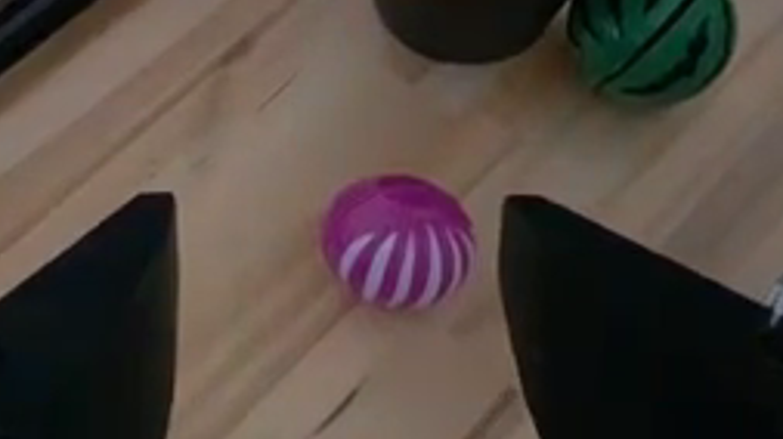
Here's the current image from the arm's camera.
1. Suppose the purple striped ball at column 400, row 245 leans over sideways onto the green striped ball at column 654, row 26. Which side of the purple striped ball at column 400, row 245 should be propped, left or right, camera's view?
Right.
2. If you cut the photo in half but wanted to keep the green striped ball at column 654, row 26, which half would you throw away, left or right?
Left.
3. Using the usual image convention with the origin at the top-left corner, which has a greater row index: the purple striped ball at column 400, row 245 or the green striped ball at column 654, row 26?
The purple striped ball.
